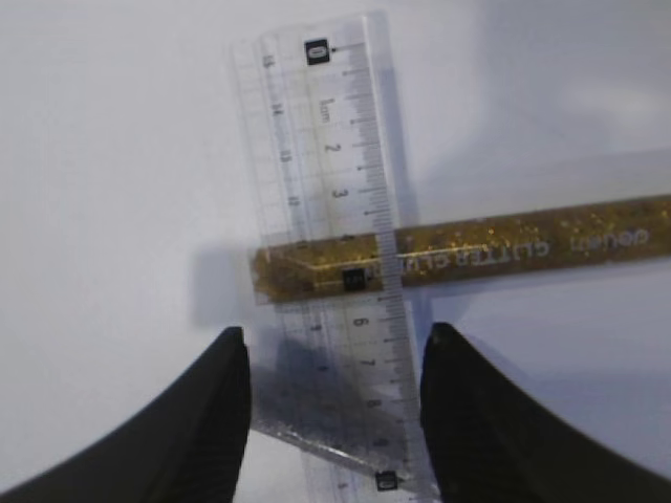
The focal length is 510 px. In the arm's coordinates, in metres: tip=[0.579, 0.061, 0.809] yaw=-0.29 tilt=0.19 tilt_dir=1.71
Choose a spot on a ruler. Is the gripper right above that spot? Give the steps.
Ruler: at (308, 79)
Going straight down, the gripper lands at: (333, 328)
Error right in the image ≈ -0.005 m
Error up in the image ≈ 0.059 m
Image right, in the arm's axes = (cos(yaw), sin(yaw)) = (cos(-0.29), sin(-0.29)) = (0.958, -0.286)
Image up, in the arm's axes = (-sin(yaw), cos(yaw)) = (0.286, 0.958)
Move = error right · image right + error up · image up = -0.005 · (0.958, -0.286) + 0.059 · (0.286, 0.958) = (0.012, 0.058) m
Goal = tip + move = (0.579, 0.061) + (0.012, 0.058) = (0.591, 0.119) m
Distance to move = √(0.012² + 0.058²) = 0.059 m
Lined up (within 0.02 m)? 0.059 ≥ 0.02, so no
